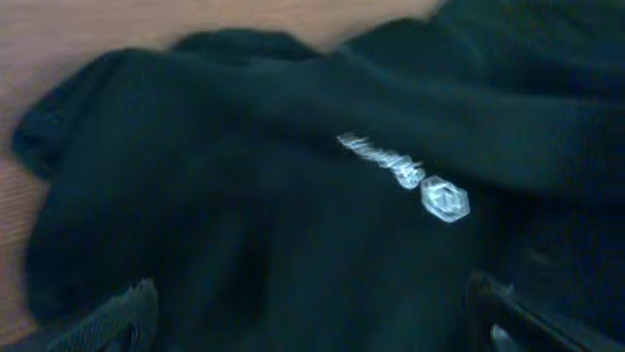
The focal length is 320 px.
- Could you estimate how much farther the spot at (539,164) is from the camera than the spot at (65,302) (centimetres)?
- 6.7 cm.
- Which is nearer to us in this shot, the spot at (71,338) or the spot at (474,179)?
- The spot at (71,338).
- Is the spot at (346,220) in front of the spot at (114,280), as seen from the camera?
- No.
